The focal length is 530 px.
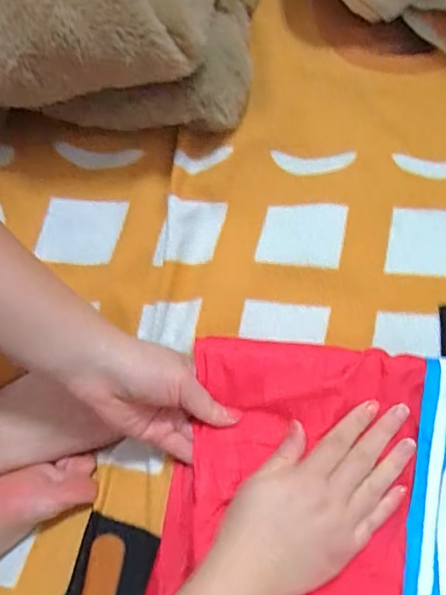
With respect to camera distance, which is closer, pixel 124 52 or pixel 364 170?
pixel 124 52

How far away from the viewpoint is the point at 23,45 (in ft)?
1.33

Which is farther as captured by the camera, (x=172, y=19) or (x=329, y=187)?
(x=329, y=187)

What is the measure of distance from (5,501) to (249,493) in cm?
18.4

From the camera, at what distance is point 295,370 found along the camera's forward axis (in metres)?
0.38

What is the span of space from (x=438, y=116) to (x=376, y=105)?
56mm

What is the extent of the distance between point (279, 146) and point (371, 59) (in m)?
0.12

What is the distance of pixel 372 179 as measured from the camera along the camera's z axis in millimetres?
449

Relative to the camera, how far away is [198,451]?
37.3 cm

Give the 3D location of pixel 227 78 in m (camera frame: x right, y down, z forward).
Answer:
(0.009, -0.171, 0.450)

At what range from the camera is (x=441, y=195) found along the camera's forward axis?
43.5 cm

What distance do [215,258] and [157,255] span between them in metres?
0.05

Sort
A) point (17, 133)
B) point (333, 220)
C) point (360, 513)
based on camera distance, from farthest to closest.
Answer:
1. point (17, 133)
2. point (333, 220)
3. point (360, 513)

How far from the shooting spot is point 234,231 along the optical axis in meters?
0.46

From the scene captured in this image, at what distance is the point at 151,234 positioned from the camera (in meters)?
0.46

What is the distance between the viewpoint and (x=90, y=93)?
1.439 ft

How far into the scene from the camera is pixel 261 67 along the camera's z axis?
19.76 inches

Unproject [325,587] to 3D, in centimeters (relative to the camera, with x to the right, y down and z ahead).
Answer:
(6.8, 19.1, 32.0)

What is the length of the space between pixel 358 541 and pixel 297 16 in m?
0.47

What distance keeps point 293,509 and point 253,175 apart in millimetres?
279

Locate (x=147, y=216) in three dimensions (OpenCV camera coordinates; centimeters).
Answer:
(-5.7, -6.4, 46.4)

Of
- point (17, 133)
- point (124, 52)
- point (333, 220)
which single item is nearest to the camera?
point (124, 52)
